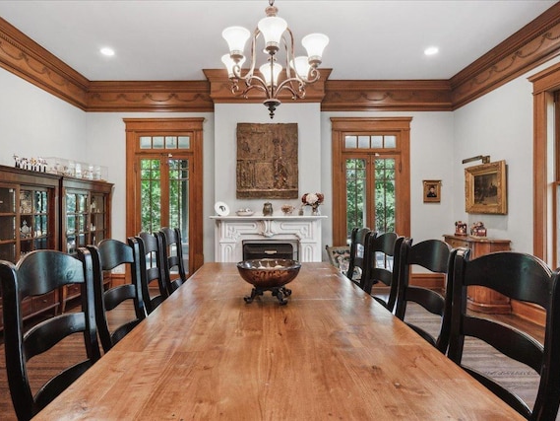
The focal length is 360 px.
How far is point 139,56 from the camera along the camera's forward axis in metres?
4.20

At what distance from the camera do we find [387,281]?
209 cm

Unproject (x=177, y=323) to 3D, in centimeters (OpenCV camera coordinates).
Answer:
(-38, 41, 129)

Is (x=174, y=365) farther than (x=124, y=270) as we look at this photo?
No

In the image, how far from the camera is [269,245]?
4.78 metres

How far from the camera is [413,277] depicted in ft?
17.4

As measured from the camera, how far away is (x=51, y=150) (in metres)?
4.28

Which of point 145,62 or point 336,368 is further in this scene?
point 145,62

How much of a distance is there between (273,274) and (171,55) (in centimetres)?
360

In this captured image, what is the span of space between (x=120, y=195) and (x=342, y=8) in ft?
12.5

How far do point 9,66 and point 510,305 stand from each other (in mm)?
5930

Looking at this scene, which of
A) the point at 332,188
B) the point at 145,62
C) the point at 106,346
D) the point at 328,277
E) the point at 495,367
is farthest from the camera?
the point at 332,188

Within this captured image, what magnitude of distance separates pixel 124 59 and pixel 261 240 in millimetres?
2825

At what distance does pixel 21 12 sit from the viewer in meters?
3.20

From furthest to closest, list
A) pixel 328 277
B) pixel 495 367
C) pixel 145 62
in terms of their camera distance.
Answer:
pixel 145 62
pixel 495 367
pixel 328 277

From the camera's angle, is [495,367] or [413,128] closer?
[495,367]

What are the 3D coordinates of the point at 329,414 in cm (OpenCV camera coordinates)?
(10, 40, 71)

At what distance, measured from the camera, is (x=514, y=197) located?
4.07 meters

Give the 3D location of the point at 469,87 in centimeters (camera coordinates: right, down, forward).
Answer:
(250, -162, 478)

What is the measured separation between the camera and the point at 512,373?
8.39ft

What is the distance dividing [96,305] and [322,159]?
13.7ft

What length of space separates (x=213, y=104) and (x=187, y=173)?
1067 millimetres

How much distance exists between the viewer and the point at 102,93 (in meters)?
5.05
